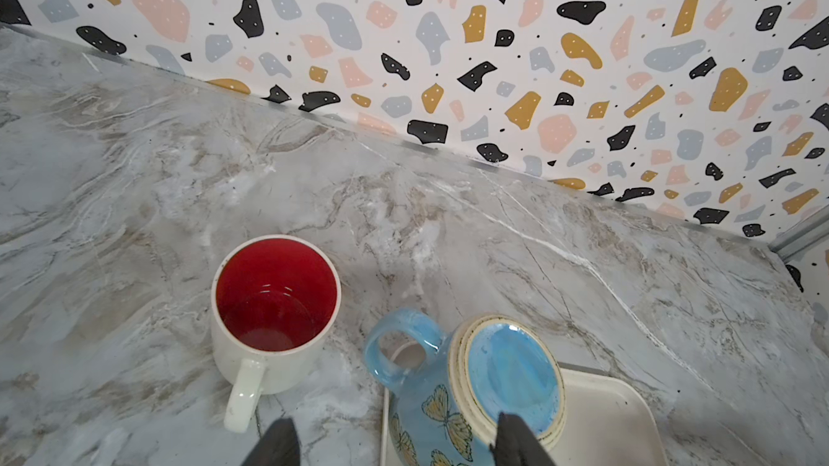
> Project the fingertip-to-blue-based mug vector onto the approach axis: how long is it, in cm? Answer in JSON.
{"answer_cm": 12.3}
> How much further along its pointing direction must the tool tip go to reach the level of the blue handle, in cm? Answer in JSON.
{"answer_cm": 15.3}
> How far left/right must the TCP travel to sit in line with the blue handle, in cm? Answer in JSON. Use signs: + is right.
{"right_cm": 0.3}
